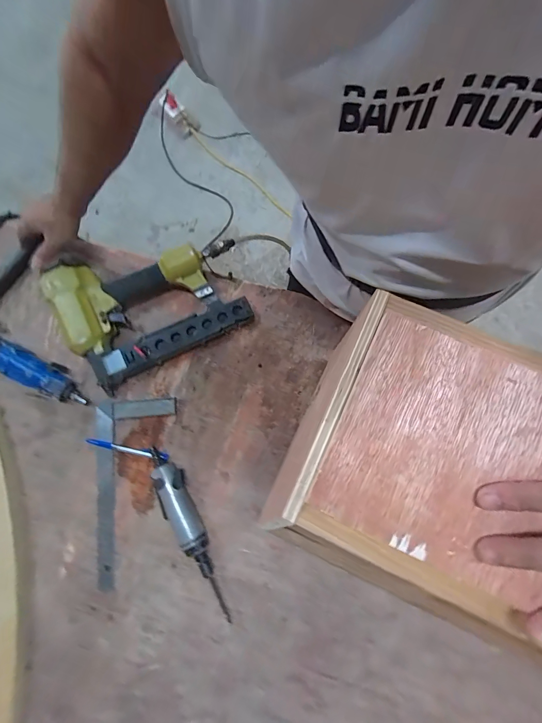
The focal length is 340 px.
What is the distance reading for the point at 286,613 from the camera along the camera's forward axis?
1.729ft

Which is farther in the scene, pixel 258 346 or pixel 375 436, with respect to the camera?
pixel 258 346

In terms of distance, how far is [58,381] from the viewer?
57.1 cm

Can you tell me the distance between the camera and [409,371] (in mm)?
260

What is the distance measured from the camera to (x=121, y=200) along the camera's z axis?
4.584ft

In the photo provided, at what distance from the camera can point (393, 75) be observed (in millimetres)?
180

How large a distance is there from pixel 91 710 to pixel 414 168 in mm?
787

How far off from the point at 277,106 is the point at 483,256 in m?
0.187

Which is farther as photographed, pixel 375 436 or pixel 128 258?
pixel 128 258

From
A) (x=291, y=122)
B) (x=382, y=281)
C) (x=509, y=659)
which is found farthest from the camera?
(x=509, y=659)

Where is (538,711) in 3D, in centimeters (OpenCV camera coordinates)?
(38.2, 50.1, 49.1)

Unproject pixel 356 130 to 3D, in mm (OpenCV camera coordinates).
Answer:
(53, -143, 212)

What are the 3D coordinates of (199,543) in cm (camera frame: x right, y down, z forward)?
(-10.8, 27.4, 51.9)

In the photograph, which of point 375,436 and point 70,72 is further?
point 70,72

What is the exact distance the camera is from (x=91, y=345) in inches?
22.18

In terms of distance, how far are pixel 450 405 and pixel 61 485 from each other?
0.599 meters

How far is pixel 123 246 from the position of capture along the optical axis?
138.3cm

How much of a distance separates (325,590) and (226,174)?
154.7 cm

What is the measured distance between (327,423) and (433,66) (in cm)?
22.3

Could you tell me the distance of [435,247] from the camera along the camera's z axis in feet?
0.915

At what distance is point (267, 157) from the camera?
147.4 cm

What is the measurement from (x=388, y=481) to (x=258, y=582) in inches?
15.85

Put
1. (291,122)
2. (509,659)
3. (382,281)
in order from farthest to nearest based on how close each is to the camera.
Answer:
(509,659), (382,281), (291,122)
